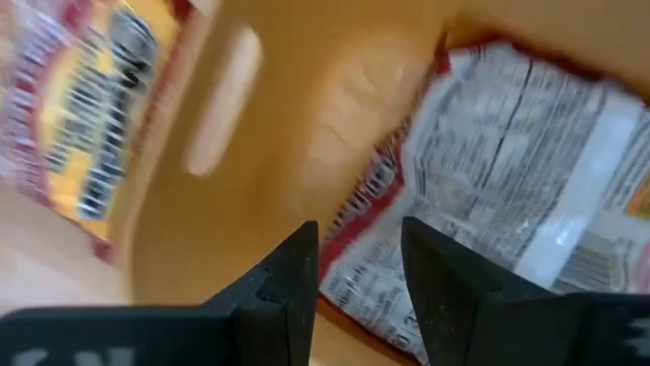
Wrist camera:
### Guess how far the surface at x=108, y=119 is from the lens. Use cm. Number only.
14.7

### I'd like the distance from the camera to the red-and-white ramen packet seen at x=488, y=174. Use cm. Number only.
13.6

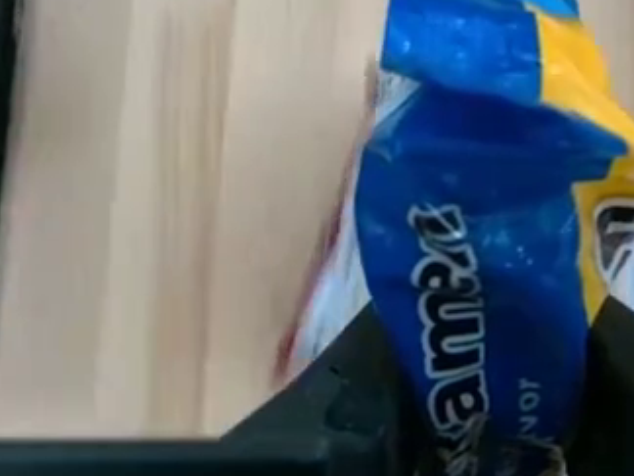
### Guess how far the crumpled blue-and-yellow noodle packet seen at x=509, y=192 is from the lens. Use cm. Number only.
6.4

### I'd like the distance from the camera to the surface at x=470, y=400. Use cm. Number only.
7.3

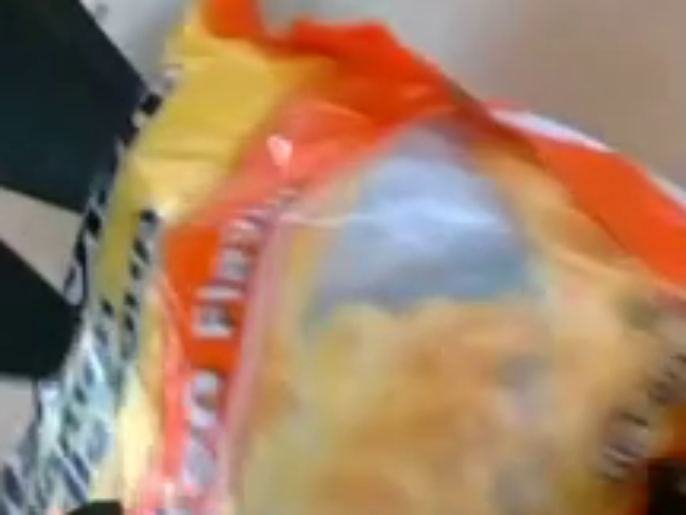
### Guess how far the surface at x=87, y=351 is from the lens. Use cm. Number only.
13.4

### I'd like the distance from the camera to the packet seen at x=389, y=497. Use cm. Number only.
9.9

